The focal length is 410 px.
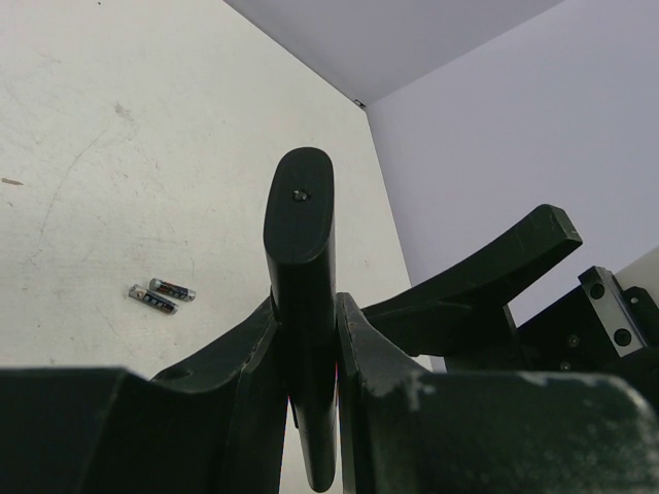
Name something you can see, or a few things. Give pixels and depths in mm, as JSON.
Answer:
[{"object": "remote control", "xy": [300, 220], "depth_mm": 83}]

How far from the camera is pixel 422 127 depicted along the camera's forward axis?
3.007 ft

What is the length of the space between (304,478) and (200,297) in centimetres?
33.3

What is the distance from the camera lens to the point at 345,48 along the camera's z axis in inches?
31.27

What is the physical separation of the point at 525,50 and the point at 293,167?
916 millimetres

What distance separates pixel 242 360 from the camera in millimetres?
82

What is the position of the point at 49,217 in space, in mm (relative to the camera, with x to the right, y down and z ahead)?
(-204, -25, 294)

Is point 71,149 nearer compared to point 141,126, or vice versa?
point 71,149

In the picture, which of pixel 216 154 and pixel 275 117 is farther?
pixel 275 117

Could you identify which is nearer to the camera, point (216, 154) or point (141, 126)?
point (141, 126)

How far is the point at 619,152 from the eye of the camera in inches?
27.96

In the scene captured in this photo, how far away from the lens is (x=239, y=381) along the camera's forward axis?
0.232 ft

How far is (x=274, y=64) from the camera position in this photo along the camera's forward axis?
65.1cm

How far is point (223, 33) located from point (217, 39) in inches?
0.93

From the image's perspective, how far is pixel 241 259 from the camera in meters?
0.452

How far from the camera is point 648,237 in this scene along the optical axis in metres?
0.677

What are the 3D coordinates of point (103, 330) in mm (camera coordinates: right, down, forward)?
(-169, 60, 302)

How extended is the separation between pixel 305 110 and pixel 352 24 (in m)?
0.200
